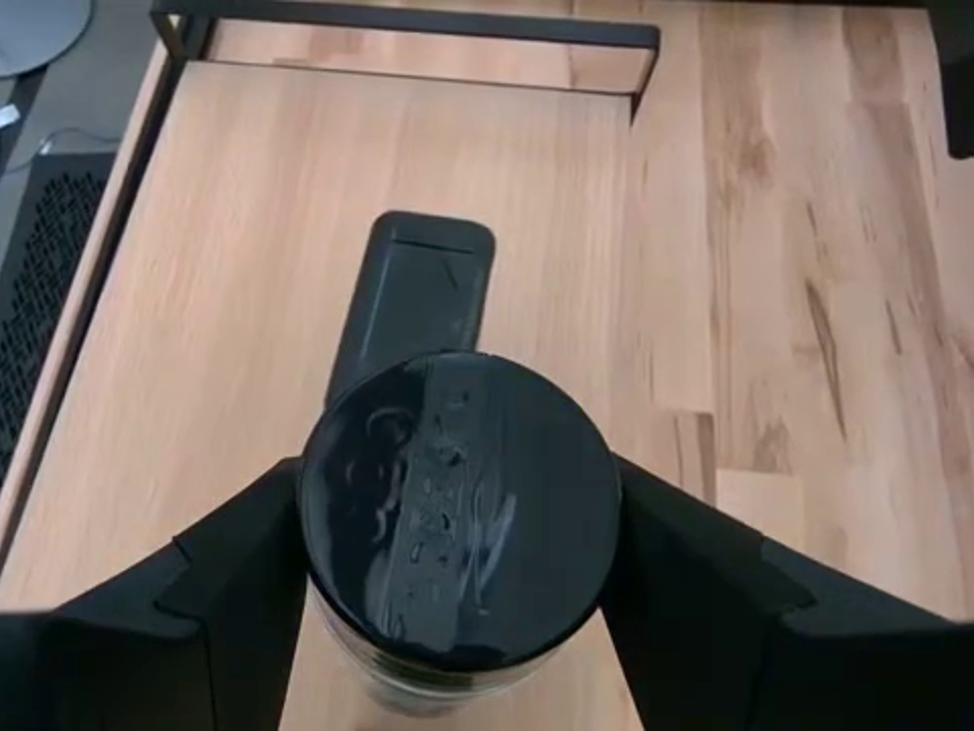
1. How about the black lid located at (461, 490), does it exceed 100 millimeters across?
No.
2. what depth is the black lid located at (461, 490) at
3.5 inches.
